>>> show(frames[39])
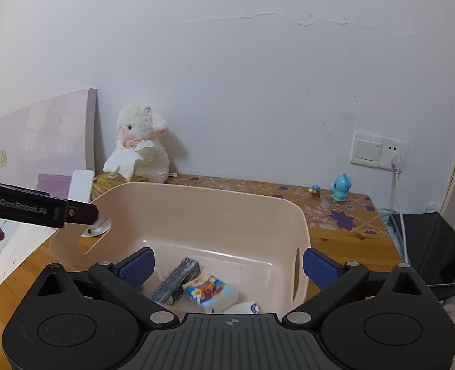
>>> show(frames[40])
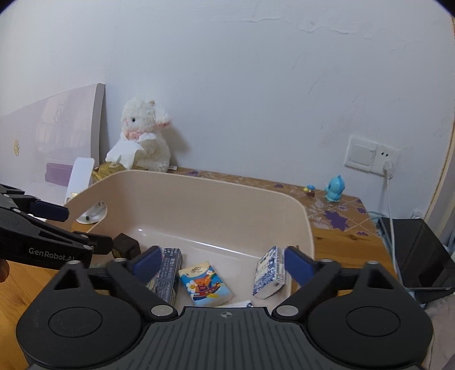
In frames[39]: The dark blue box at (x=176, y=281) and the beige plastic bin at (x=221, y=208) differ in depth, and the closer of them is the dark blue box.
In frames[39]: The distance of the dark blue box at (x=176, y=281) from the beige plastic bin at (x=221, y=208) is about 5.0 in.
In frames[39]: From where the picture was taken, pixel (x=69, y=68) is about 24.5 in away.
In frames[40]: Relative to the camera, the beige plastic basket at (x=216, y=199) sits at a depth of 12.2 in.
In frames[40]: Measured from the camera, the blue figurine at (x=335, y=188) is 19.6 in away.
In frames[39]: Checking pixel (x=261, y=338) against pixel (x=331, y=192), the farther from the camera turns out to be pixel (x=331, y=192).
